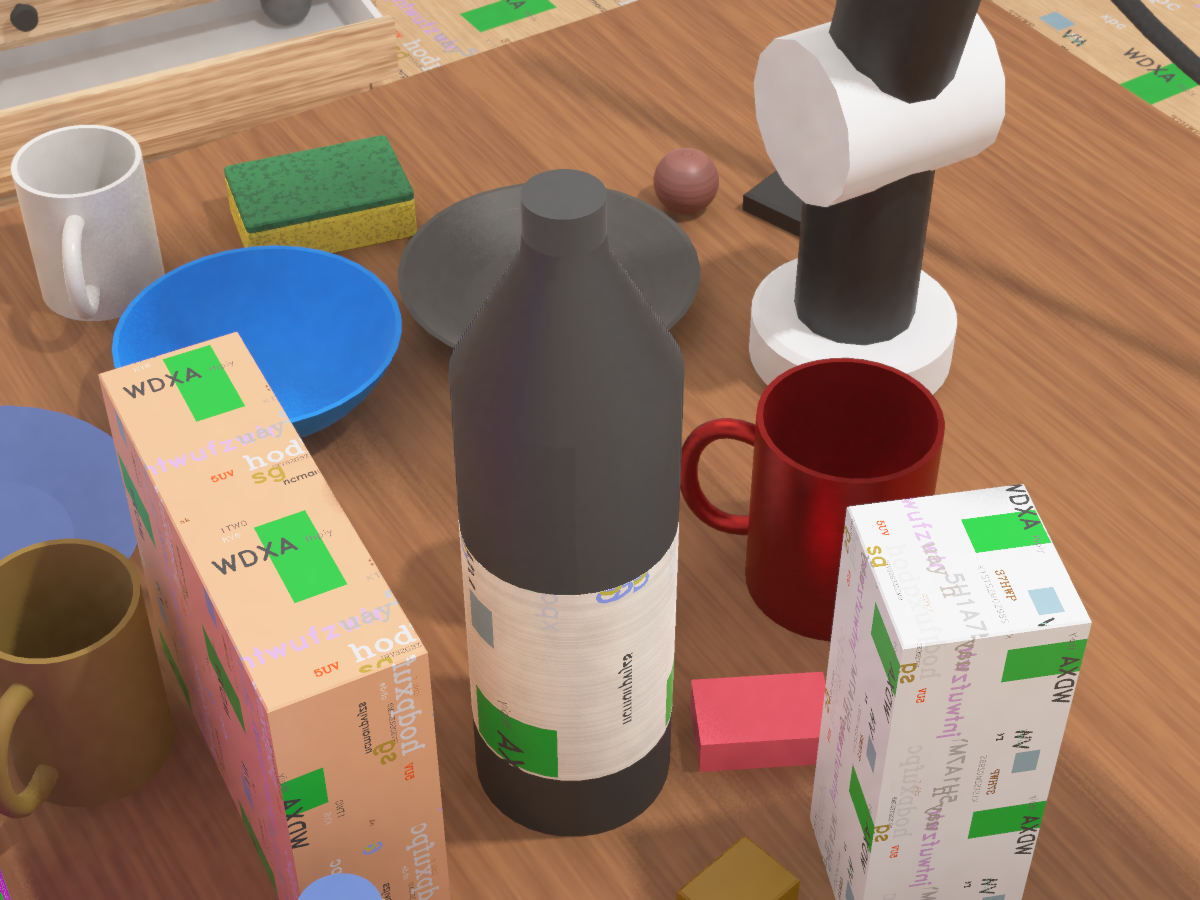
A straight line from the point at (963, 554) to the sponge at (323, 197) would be 559 mm long.
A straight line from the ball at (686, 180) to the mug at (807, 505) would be 338 mm long.
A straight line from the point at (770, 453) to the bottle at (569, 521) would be 186 mm long.
